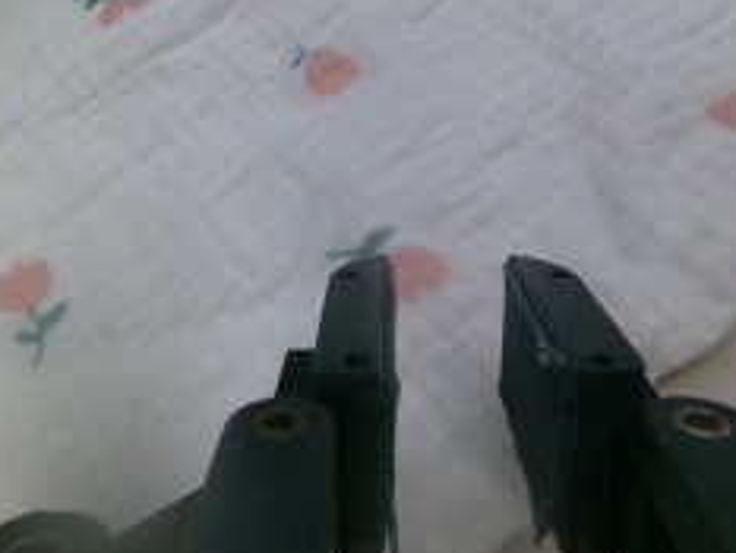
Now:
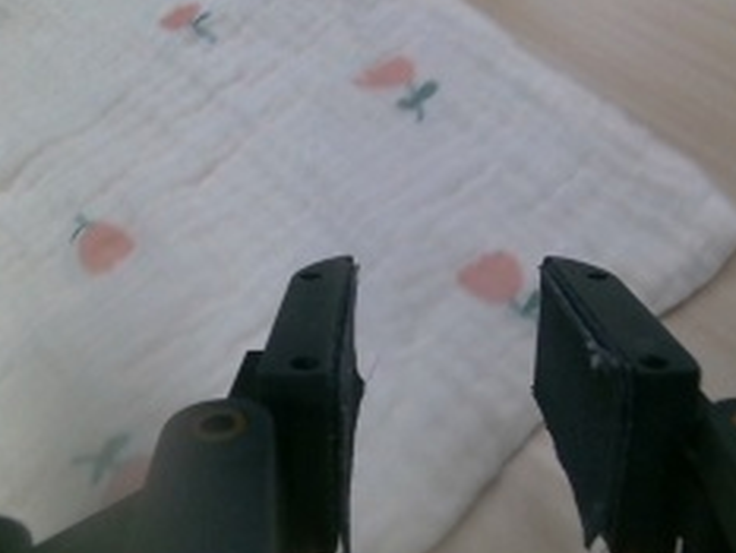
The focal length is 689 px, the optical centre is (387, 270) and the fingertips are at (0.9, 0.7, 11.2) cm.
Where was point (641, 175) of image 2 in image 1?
out of view
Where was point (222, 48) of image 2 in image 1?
out of view
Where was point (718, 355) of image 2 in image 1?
out of view
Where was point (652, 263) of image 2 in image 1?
out of view
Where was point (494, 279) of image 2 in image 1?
out of view
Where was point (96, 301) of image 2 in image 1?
[328, 119]
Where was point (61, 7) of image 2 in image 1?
out of view
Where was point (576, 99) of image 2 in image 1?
out of view
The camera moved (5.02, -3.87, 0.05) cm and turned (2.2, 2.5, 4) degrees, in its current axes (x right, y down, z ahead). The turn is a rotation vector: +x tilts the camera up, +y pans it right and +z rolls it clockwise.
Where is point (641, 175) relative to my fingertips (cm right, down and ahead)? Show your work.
Same point in image 1: out of view, so can't triangulate
Depth by eye: about 17.5 cm
Right of the camera = (x - centre x) * depth / focal length = (641 - 387) * 17.5 / 689 = 6.5 cm
Down from the camera = (y - centre y) * depth / focal length = (175 - 270) * 17.5 / 689 = -2.4 cm
From the fingertips = (right, down, depth) - fingertips = (6.5, -2.4, 17.5) - (0.9, 0.7, 11.2) = (5.6, -3.1, 6.3) cm
Is that point where the fingertips would close? no
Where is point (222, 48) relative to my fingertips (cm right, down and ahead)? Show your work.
Same point in image 1: out of view, so can't triangulate
Depth by eye: about 22.5 cm
Right of the camera = (x - centre x) * depth / focal length = (222 - 387) * 22.5 / 689 = -5.4 cm
Down from the camera = (y - centre y) * depth / focal length = (48 - 270) * 22.5 / 689 = -7.2 cm
From the fingertips = (right, down, depth) - fingertips = (-5.4, -7.2, 22.5) - (0.9, 0.7, 11.2) = (-6.3, -7.9, 11.3) cm
Is that point where the fingertips would close? no
